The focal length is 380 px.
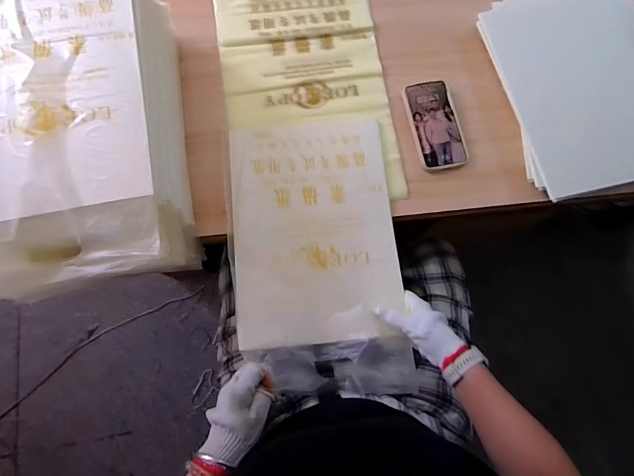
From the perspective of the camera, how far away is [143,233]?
1.586 feet

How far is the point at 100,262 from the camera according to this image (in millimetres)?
489

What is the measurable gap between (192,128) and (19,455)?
134.6cm

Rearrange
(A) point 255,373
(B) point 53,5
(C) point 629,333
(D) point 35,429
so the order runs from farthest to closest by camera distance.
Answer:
1. (C) point 629,333
2. (D) point 35,429
3. (B) point 53,5
4. (A) point 255,373

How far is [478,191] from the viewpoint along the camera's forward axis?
66.1 cm

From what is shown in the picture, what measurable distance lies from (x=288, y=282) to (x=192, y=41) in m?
0.498

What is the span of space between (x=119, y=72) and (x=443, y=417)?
663mm

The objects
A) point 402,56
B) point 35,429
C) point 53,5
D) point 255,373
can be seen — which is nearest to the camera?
point 255,373

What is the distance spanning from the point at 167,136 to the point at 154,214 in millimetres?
156

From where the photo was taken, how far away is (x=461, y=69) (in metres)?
0.698

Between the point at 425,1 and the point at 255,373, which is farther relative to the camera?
the point at 425,1

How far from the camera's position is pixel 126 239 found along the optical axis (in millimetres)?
483

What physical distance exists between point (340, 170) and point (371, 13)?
327mm

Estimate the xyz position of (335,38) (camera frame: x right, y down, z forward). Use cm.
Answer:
(3.4, -37.3, 71.9)

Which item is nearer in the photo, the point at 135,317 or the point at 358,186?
the point at 358,186

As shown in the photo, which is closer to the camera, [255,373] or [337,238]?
[255,373]

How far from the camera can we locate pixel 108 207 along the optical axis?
0.482 metres

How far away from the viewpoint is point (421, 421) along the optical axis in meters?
0.524

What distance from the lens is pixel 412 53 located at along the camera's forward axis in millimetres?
710

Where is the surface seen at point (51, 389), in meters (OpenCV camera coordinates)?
(-0.919, 0.526, 1.332)

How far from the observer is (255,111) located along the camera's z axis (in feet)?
2.234

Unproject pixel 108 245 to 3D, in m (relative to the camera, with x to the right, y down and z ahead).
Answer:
(-0.261, 0.010, 0.482)

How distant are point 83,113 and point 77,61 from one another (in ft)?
0.262
